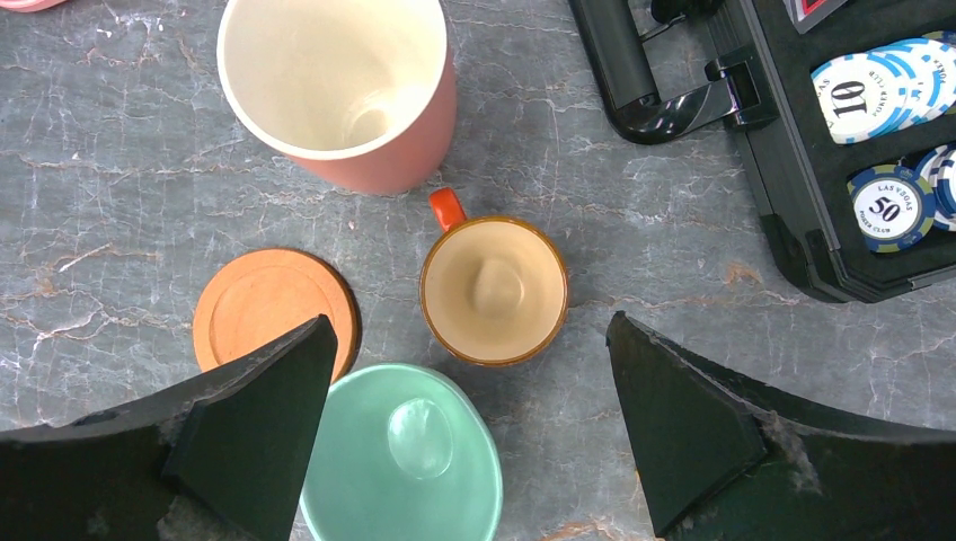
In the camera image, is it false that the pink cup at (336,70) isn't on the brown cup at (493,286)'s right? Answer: no
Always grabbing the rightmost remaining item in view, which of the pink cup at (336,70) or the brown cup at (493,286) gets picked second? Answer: the pink cup
